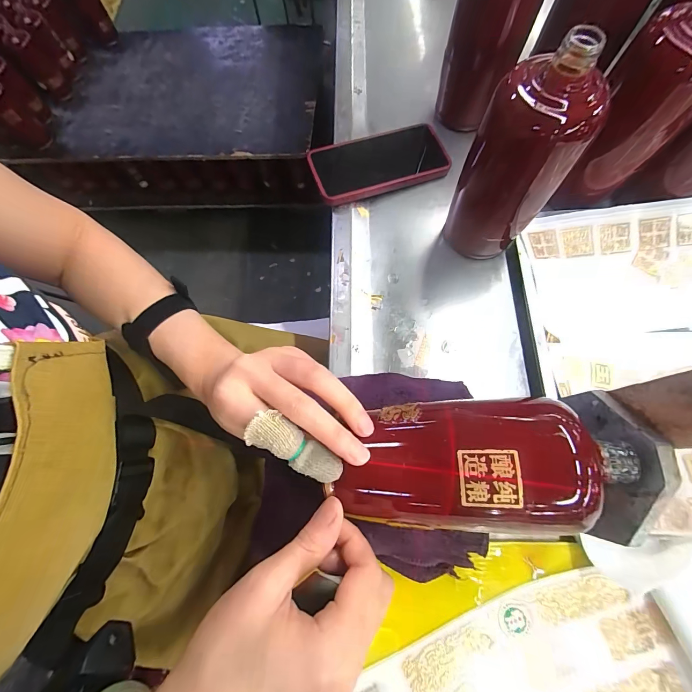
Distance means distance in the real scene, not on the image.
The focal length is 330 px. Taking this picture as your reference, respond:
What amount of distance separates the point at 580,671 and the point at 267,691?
9.67 inches

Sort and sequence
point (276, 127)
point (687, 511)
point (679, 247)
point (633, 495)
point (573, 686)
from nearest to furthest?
point (633, 495) → point (573, 686) → point (687, 511) → point (679, 247) → point (276, 127)

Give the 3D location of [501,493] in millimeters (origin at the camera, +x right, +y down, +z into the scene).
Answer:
(87, 82, 183)

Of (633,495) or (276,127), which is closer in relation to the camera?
(633,495)

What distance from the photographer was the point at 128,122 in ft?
3.409

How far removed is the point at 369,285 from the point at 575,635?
1.146 feet

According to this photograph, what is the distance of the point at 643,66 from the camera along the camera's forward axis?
285 mm

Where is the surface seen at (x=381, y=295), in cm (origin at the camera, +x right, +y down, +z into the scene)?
(3.9, -5.6, 36.5)

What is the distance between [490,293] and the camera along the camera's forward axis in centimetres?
36.5

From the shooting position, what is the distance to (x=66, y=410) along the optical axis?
0.168 m

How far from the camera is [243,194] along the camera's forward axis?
1.143 meters

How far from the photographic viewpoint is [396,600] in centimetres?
26.8

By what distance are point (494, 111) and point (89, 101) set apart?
139.3 cm

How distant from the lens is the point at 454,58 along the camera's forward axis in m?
0.461

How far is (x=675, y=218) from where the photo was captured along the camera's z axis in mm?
359

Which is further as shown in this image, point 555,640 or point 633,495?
point 555,640

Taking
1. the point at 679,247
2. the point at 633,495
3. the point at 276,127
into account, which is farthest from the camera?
the point at 276,127

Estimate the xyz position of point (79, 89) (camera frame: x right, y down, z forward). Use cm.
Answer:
(-87.2, -83.8, 107.9)

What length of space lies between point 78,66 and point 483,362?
1544 millimetres

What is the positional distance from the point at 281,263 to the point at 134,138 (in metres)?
0.565

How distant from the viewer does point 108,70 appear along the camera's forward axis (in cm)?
109.2

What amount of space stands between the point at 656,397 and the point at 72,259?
433 millimetres

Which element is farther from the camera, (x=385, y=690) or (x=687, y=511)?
(x=687, y=511)
